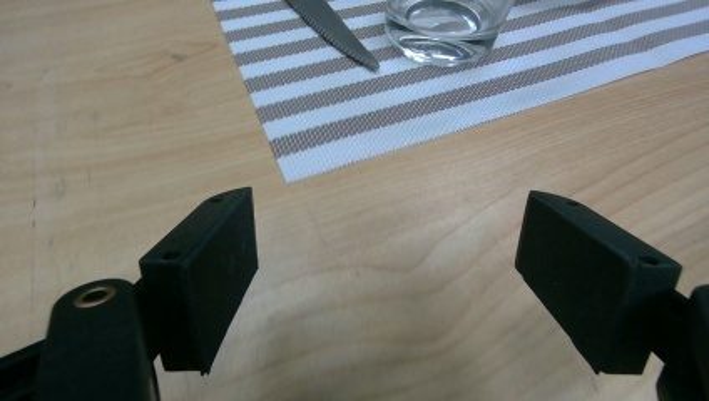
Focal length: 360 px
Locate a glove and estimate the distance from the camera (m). not in frame
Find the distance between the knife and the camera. 0.208 meters
